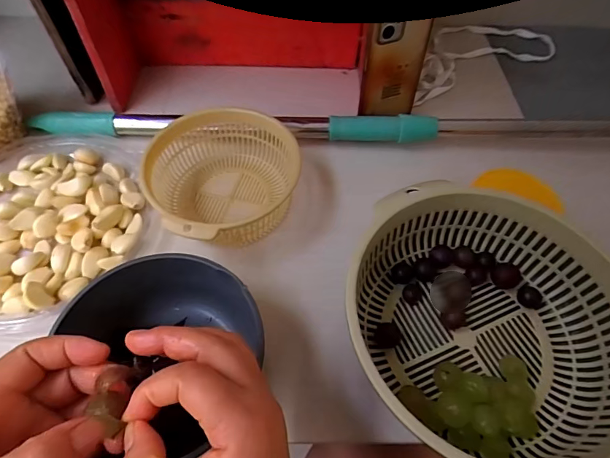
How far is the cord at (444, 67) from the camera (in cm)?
60.2
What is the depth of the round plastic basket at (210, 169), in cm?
41.3
